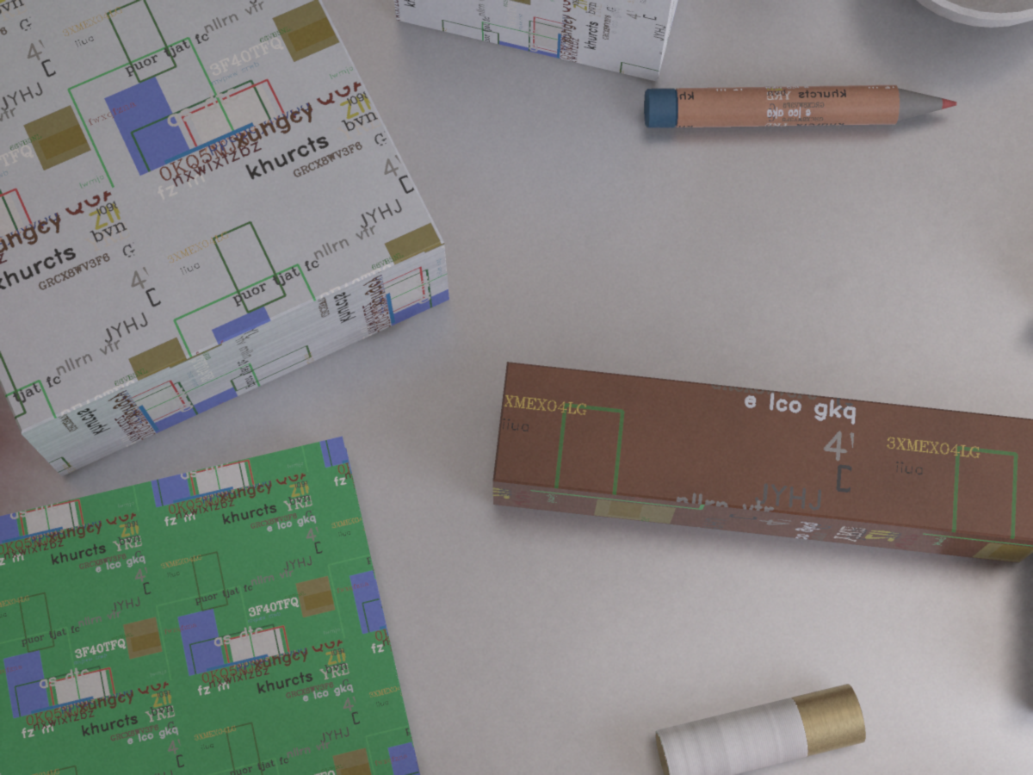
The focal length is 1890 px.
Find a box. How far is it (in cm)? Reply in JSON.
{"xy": [765, 462], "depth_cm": 65.8}
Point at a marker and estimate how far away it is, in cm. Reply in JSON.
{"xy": [785, 106], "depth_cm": 72.2}
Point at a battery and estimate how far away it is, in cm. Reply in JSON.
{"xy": [763, 734], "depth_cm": 64.8}
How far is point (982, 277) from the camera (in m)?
0.718
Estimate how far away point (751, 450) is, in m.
0.659
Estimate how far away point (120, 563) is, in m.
0.667
